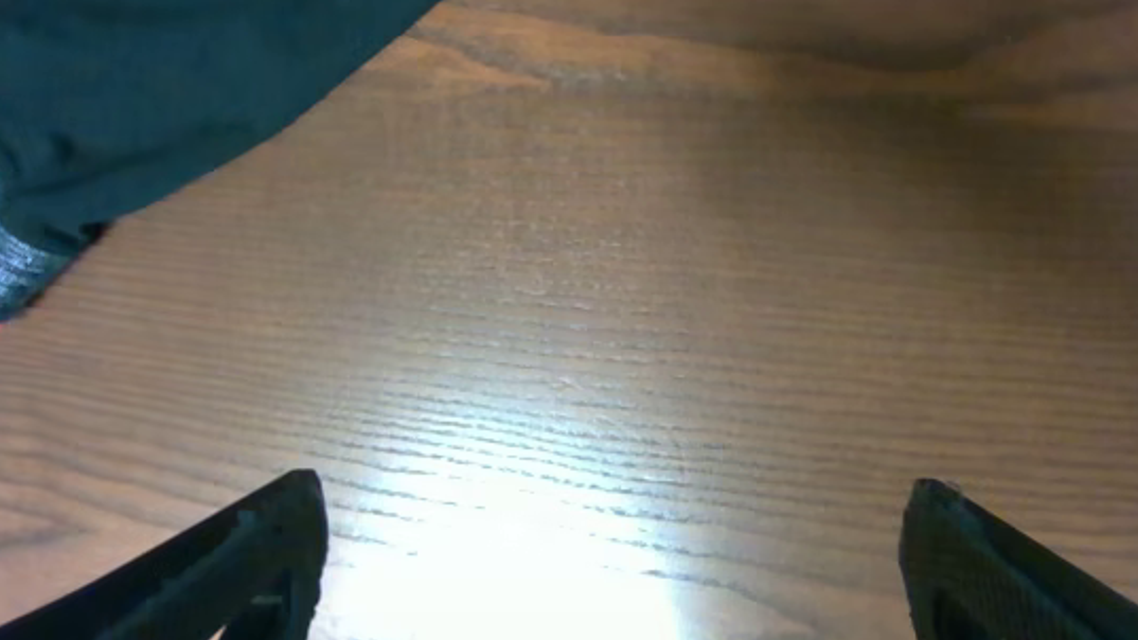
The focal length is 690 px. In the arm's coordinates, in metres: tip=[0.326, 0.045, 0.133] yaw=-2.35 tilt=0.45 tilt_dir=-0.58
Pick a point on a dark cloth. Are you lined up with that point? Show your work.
Dark cloth: pixel (157, 24)
Going straight down, the gripper lands at: (657, 387)
Gap right in the image ≈ -0.187 m
Gap up in the image ≈ 0.132 m
Image right, in the arm's axes = (cos(yaw), sin(yaw)) = (cos(-2.35), sin(-2.35)) = (-0.703, -0.711)
Image up, in the arm's axes = (-sin(yaw), cos(yaw)) = (0.711, -0.703)
Move = gap right × image right + gap up × image up = -0.187 × (-0.703, -0.711) + 0.132 × (0.711, -0.703) = (0.225, 0.040) m
Goal = tip + move = (0.326, 0.045) + (0.225, 0.040) = (0.551, 0.085) m
Distance to move = √(0.225² + 0.040²) = 0.229 m
Lined up (within 0.02 m)? 0.229 ≥ 0.02, so no
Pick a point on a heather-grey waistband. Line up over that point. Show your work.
Heather-grey waistband: pixel (1, 270)
Going straight down, the gripper lands at: (657, 387)
Gap right in the image ≈ -0.232 m
Gap up in the image ≈ 0.040 m
Image right, in the arm's axes = (cos(yaw), sin(yaw)) = (cos(-2.35), sin(-2.35)) = (-0.703, -0.711)
Image up, in the arm's axes = (-sin(yaw), cos(yaw)) = (0.711, -0.703)
Move = gap right × image right + gap up × image up = -0.232 × (-0.703, -0.711) + 0.040 × (0.711, -0.703) = (0.192, 0.137) m
Goal = tip + move = (0.326, 0.045) + (0.192, 0.137) = (0.518, 0.182) m
Distance to move = √(0.192² + 0.137²) = 0.236 m
Lined up before the move (within 0.02 m)? 0.236 ≥ 0.02, so no
